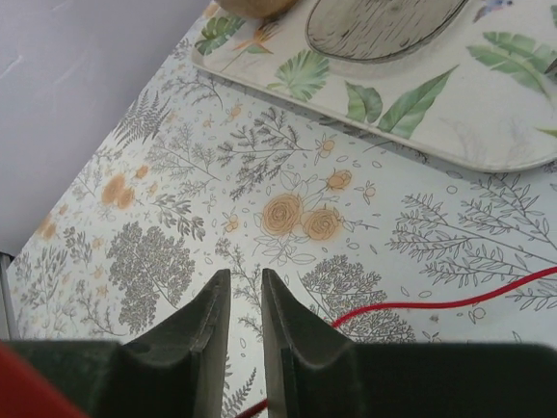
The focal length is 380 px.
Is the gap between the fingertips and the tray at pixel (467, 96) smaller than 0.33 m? Yes.
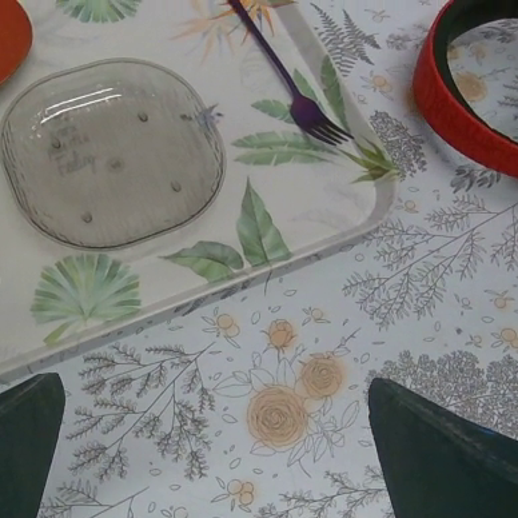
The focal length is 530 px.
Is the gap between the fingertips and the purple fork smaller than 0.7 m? Yes.
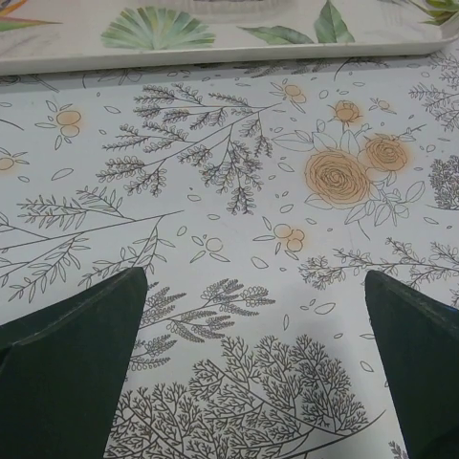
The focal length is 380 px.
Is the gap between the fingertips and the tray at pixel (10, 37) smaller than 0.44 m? Yes.
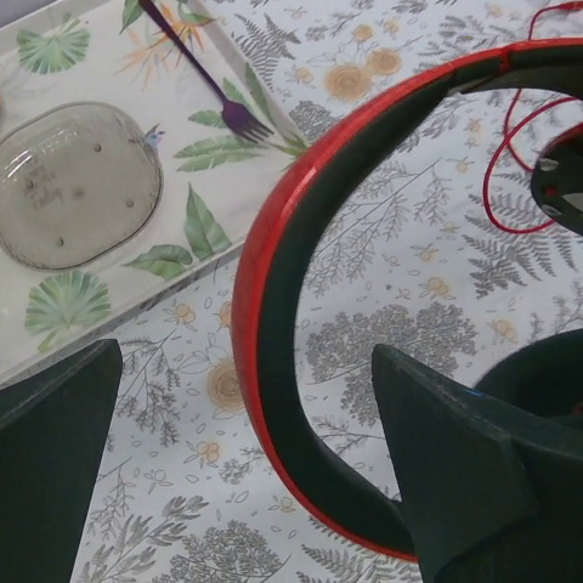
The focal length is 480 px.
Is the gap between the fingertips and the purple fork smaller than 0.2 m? No.
